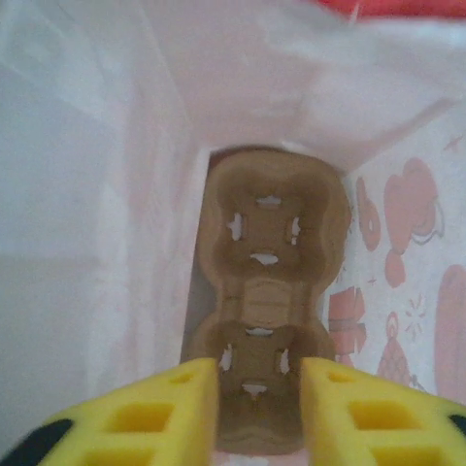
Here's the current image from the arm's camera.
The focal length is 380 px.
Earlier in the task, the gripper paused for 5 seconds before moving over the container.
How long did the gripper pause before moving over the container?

5 seconds

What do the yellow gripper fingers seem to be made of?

Plastic

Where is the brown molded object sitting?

It is at the bottom of a whitish bag or box with pink and red printed pictures on one side.

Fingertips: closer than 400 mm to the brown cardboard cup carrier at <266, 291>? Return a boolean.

true

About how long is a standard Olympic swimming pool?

A standard Olympic swimming pool is 50 meters long.

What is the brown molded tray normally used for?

Holding drink cups

